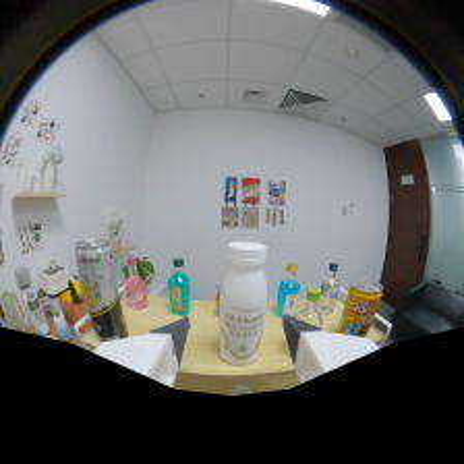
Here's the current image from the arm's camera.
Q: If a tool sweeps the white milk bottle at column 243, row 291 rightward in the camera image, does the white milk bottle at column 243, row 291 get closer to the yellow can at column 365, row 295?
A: Yes
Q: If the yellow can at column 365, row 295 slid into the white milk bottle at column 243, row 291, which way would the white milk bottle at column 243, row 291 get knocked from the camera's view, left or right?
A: Left
